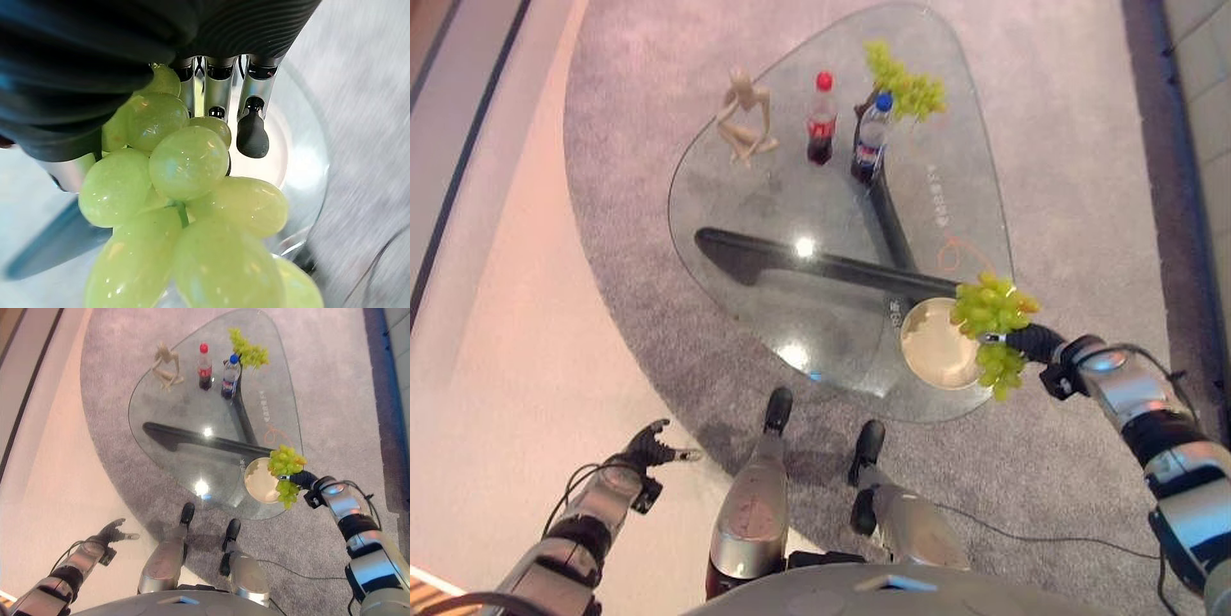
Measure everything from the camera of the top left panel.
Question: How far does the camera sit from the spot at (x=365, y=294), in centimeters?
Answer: About 56.9 cm from the camera.

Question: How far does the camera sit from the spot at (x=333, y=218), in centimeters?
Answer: Estimated at 60.5 cm.

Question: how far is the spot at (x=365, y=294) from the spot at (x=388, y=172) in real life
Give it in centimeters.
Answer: Best guess: 35.6 cm.

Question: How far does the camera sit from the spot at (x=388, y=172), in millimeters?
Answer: Approximately 582 mm.

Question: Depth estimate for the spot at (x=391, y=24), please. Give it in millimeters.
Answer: It's 613 mm away.

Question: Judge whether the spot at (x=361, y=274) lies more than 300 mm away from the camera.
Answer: Yep.

